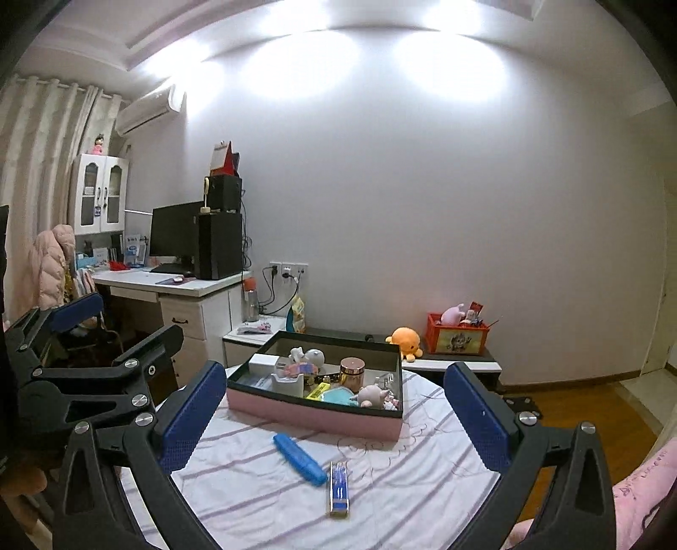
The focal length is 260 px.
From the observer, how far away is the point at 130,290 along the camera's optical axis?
1.17 metres

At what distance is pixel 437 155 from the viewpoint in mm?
1248

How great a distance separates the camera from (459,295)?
1.39 m

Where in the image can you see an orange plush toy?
(406, 341)

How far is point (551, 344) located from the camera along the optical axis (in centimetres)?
131.2

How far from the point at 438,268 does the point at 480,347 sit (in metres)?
0.50

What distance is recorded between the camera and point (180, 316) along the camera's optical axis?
3.704 feet

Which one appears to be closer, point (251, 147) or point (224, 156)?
point (224, 156)

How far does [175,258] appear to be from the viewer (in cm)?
164.4

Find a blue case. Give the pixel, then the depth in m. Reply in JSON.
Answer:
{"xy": [301, 459], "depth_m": 0.279}

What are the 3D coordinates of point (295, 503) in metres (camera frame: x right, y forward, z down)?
(-0.042, 0.218, 0.240)

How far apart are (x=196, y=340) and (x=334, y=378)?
94.8 cm

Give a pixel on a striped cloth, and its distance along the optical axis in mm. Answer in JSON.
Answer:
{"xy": [262, 491], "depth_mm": 230}

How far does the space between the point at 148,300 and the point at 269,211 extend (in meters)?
0.88

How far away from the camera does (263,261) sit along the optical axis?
1.56 meters

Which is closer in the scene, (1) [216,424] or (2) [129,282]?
(1) [216,424]

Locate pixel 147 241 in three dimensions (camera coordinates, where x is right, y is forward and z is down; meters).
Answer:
(-1.524, 1.727, -0.401)

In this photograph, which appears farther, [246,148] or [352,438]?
[246,148]

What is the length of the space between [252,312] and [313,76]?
1.57 meters

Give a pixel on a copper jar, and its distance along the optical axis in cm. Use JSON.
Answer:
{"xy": [352, 372], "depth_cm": 44.1}

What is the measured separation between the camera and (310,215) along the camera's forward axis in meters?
1.45
